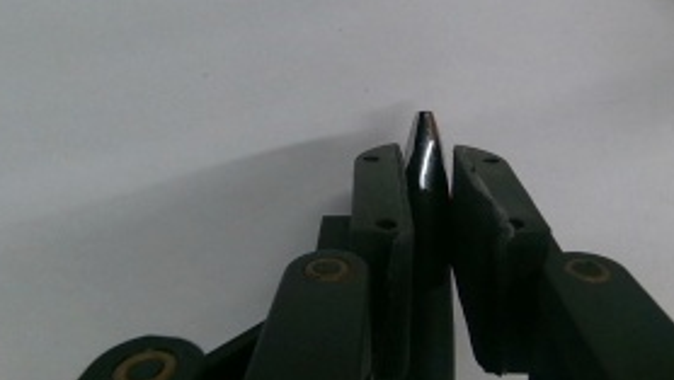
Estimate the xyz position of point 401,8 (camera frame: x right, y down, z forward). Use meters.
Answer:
(0.015, -0.041, 0.117)

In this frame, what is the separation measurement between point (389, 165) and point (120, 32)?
0.059m

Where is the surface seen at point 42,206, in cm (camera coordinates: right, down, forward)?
(-5.2, 0.3, 10.0)

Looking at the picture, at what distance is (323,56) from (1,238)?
68 mm

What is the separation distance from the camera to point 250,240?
10.6 cm

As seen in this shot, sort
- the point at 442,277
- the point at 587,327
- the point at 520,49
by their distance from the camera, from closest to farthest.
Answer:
the point at 587,327 → the point at 442,277 → the point at 520,49

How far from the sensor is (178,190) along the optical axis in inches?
4.11

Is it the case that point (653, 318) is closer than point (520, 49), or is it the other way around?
point (653, 318)

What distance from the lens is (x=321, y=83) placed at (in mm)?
112

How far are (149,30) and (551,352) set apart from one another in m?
0.092

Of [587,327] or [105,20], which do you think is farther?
[105,20]

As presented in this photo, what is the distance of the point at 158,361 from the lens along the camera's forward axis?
0.203ft

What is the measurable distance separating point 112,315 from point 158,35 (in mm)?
54

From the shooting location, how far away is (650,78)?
129 mm

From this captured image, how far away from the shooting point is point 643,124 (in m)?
0.127

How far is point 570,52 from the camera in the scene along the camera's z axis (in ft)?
0.409

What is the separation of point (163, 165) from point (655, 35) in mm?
125

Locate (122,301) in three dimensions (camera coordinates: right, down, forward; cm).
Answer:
(-3.9, 2.0, 10.1)

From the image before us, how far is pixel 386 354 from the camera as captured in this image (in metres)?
0.079

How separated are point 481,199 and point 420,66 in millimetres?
47

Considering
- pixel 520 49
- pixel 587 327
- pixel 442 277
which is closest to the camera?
pixel 587 327

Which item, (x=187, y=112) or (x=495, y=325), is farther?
(x=187, y=112)

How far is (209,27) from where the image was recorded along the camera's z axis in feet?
0.356
